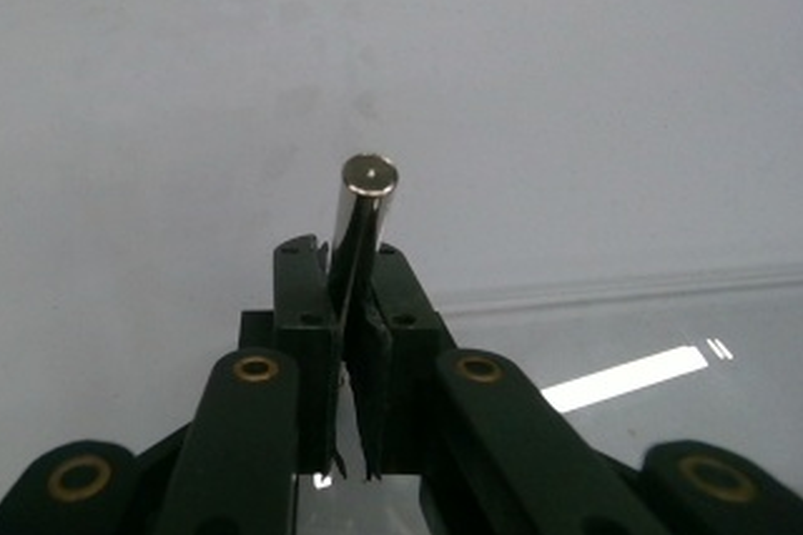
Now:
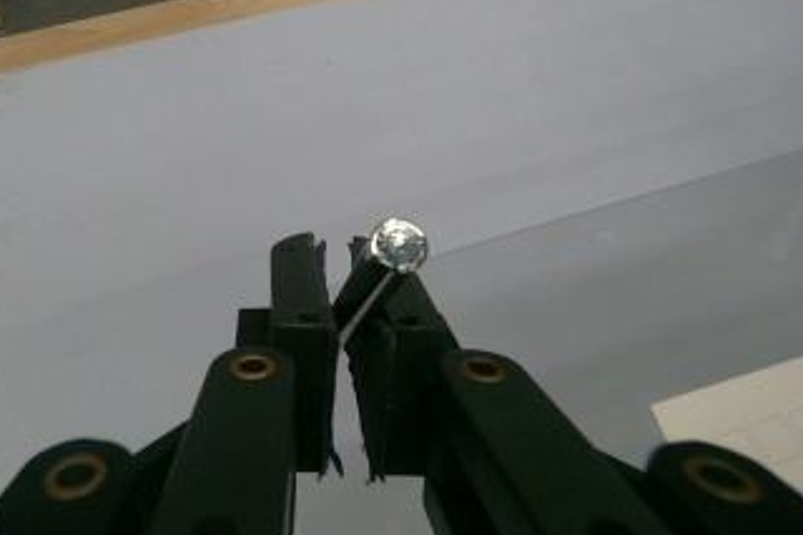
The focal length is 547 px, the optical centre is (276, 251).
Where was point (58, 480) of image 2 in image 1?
on the gripper
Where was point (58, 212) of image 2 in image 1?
out of view
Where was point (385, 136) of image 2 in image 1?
out of view
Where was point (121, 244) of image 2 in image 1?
[524, 33]
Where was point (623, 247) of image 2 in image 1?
out of view
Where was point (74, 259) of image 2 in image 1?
[463, 45]
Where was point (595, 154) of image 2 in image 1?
out of view
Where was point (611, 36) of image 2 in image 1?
out of view
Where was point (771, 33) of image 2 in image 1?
out of view
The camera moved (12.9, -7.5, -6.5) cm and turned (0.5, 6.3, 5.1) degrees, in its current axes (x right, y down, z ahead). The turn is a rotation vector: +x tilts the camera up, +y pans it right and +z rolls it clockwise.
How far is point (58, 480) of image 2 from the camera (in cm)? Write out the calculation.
In image 1: it moves with the camera, so can't triangulate
Depth by eye ≈ 5.8 cm
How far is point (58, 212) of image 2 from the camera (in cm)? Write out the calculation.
In image 1: out of view, so can't triangulate
Depth by eye ≈ 26.5 cm
